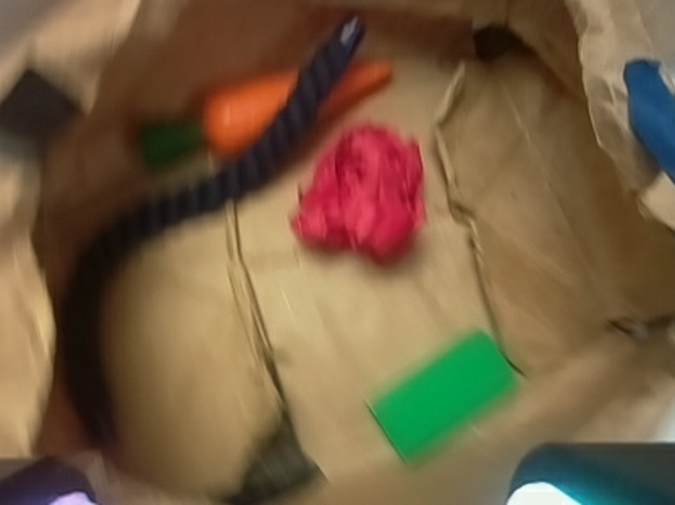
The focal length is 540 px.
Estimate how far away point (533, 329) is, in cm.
24.2
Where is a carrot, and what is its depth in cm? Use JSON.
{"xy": [259, 104], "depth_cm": 24.6}
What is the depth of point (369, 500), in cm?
22.8
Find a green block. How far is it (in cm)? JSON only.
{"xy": [444, 395], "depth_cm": 23.0}
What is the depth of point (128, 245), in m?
0.260
